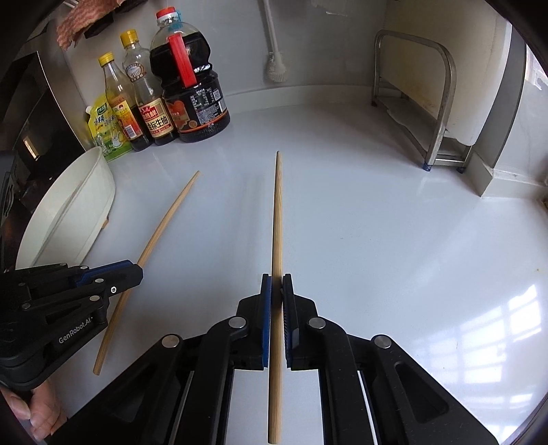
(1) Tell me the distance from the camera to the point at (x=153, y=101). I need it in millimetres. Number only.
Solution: 272
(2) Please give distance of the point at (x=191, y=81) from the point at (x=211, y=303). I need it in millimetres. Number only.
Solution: 301
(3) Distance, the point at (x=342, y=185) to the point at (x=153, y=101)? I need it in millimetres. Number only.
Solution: 345
